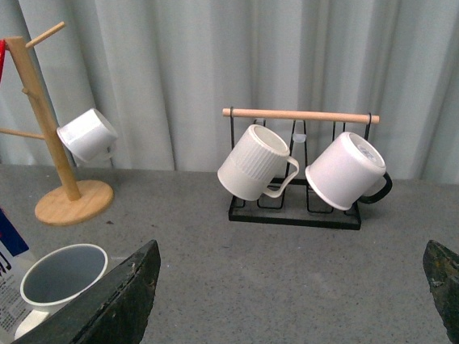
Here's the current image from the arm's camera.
What distance is the mug @ column 246, row 173 from the robot's fingertips? Give it in centimeters. A rough figure will do. Answer: 39 centimeters.
